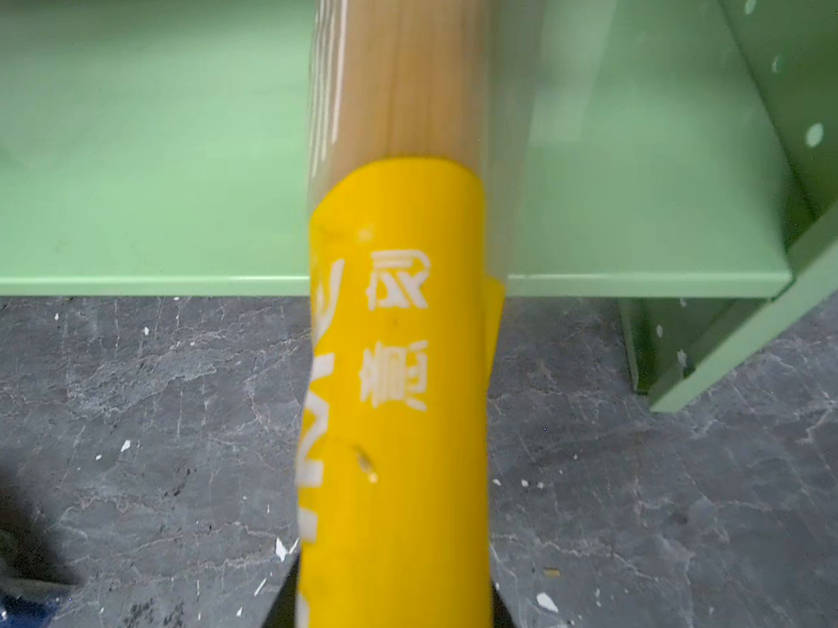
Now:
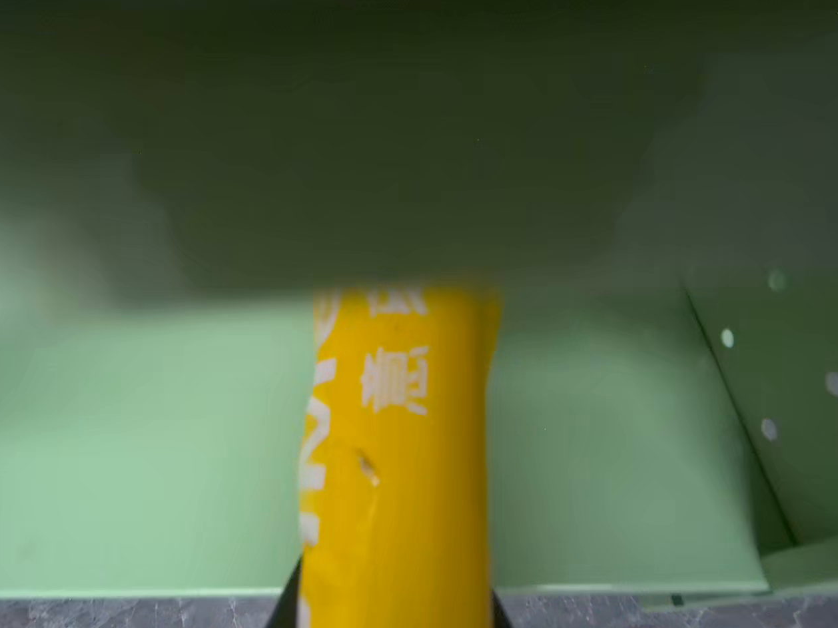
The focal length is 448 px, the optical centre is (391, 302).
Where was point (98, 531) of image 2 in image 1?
[126, 230]
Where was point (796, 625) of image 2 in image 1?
[808, 438]
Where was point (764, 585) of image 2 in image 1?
[787, 276]
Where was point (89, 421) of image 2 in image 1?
[118, 151]
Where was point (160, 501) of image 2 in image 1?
[184, 208]
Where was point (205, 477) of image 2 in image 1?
[226, 191]
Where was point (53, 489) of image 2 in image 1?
[85, 200]
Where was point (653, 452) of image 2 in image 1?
[680, 171]
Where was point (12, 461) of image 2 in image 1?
[47, 181]
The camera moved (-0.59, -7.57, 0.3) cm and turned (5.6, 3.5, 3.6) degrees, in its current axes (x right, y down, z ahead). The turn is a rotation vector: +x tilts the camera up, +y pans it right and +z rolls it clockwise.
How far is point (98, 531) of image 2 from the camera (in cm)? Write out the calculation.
Same point in image 1: (126, 230)
Lens distortion: small, but non-square pixels can throw off triangulation
Depth by eye ≈ 15.3 cm
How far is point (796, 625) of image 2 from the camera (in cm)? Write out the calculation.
Same point in image 1: (808, 438)
Lens distortion: small, but non-square pixels can throw off triangulation
Depth by eye ≈ 21.5 cm
